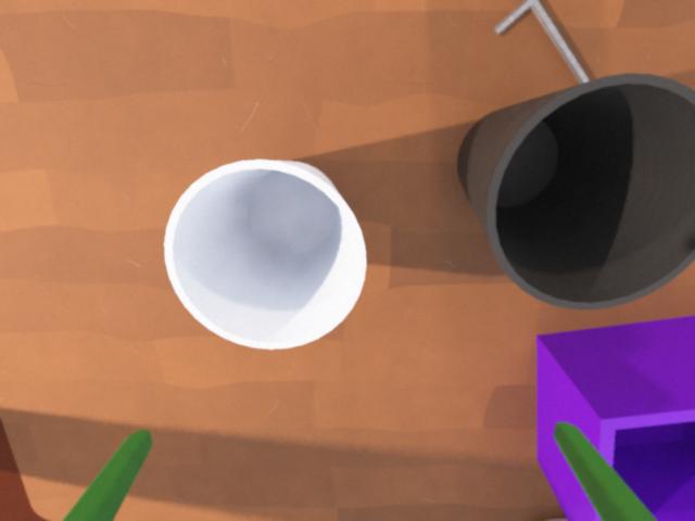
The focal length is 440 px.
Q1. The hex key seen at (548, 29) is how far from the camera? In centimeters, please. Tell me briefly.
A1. Approximately 21.9 centimetres.

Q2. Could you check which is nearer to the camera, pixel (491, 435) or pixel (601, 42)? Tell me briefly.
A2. It looks like pixel (601, 42) is nearer.

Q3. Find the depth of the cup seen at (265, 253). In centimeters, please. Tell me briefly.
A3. Roughly 25.3 centimetres.

